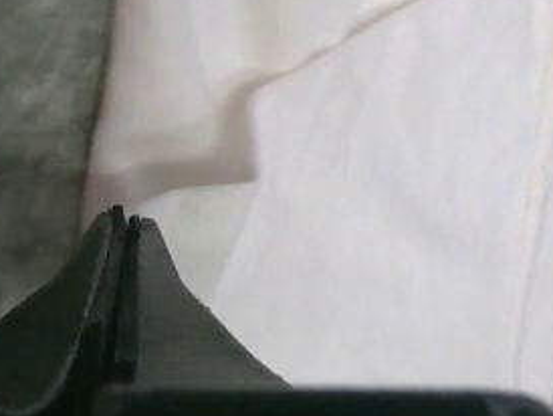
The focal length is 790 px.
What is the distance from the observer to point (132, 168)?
17.5 centimetres

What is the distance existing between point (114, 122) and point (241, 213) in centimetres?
4.9

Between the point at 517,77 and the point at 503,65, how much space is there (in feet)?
0.036

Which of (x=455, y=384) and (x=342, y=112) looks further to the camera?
(x=455, y=384)

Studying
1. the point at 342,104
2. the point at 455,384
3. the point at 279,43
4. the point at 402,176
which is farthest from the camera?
the point at 455,384

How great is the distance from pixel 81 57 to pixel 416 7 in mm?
107

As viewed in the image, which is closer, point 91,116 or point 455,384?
point 91,116

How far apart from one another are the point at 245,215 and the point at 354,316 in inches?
2.55

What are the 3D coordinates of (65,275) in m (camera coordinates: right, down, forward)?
(-0.029, 0.009, 0.109)

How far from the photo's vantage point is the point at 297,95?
204mm

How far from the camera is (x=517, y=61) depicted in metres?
0.274

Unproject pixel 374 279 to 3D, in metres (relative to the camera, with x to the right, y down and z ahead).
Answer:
(0.030, 0.022, 0.256)

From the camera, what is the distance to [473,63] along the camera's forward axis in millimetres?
257

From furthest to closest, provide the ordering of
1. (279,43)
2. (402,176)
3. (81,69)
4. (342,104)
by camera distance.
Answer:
(402,176)
(342,104)
(279,43)
(81,69)

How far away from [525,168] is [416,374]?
0.276 ft

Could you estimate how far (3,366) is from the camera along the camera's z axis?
7.6 centimetres

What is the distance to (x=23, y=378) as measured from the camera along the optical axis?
7.3 cm

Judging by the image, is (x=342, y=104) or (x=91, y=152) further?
(x=342, y=104)

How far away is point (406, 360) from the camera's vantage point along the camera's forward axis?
0.930ft

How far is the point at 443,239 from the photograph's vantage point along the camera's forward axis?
277mm

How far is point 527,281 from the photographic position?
1.074 ft

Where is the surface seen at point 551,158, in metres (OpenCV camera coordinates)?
(0.102, -0.019, 0.312)

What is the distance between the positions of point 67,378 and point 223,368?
0.016 metres
